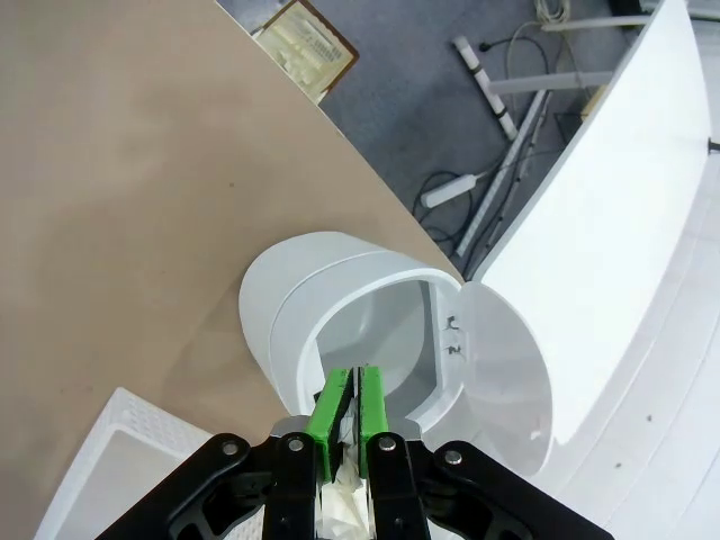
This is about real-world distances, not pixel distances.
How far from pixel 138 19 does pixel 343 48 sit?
3.103ft

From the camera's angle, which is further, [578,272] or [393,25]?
[393,25]

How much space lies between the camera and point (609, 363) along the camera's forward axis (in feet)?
2.617

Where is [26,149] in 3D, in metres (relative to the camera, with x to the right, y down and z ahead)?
(-0.240, -0.094, 0.212)

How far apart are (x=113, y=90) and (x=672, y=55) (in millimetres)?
1104

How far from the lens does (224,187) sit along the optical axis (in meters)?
0.300

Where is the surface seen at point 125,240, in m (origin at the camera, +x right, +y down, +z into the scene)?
(-0.176, -0.030, 0.272)

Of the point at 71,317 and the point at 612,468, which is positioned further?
the point at 612,468

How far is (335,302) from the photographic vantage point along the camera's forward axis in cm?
22.0

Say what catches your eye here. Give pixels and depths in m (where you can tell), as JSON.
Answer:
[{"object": "paper", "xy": [341, 496]}, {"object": "open bin", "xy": [281, 309], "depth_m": 0.248}]

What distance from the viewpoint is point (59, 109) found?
0.217 meters

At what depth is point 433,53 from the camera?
135.6 centimetres

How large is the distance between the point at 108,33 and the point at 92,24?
0.053 ft

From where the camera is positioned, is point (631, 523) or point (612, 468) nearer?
point (631, 523)

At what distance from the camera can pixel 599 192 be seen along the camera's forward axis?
58.2 cm

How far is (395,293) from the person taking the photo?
328 millimetres

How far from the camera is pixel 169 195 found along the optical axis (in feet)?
0.921

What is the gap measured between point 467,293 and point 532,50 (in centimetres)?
190.0
